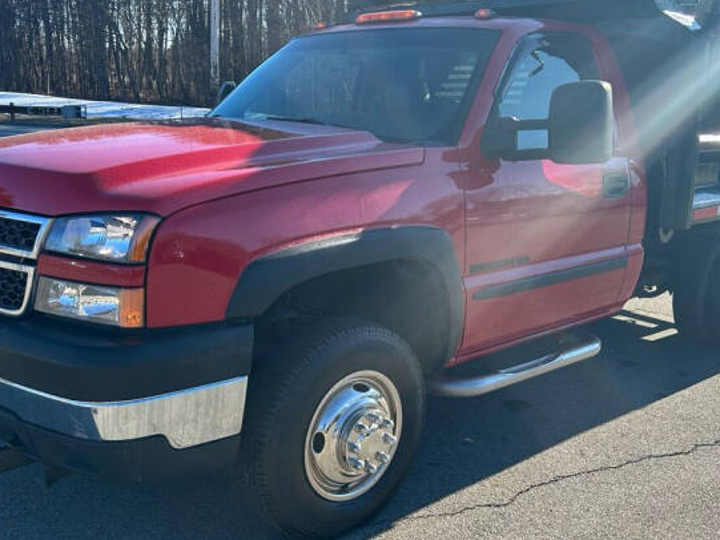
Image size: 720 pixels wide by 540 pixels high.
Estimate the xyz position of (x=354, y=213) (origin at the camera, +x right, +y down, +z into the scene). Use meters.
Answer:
(-0.02, -0.21, 3.10)

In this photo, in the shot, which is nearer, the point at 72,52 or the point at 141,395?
the point at 141,395

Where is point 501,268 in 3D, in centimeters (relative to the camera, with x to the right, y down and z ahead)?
(66, -1, 380)

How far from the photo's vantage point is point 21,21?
45.1 meters

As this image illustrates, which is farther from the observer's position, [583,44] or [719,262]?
[719,262]

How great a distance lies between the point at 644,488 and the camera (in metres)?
3.76

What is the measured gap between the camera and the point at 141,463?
8.67 feet

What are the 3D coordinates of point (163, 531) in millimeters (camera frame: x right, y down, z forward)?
(-785, 1043, 3294)

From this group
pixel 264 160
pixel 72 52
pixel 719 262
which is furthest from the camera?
pixel 72 52

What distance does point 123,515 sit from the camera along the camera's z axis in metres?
3.40

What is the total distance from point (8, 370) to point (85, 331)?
0.93 ft

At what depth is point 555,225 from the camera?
406cm

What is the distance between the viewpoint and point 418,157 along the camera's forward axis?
3385 mm

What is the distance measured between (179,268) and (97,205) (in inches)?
13.0

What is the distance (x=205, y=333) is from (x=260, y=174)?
0.59m

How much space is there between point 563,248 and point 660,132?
1.22 m

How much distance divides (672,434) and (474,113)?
212 centimetres

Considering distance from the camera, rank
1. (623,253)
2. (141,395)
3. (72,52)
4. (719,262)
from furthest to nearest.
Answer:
(72,52), (719,262), (623,253), (141,395)

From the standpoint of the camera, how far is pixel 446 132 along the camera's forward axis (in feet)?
11.9

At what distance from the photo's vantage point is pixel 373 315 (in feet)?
11.9

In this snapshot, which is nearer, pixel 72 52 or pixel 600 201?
pixel 600 201

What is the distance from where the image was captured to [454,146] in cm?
354

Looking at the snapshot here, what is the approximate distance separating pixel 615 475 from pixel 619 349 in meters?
2.24
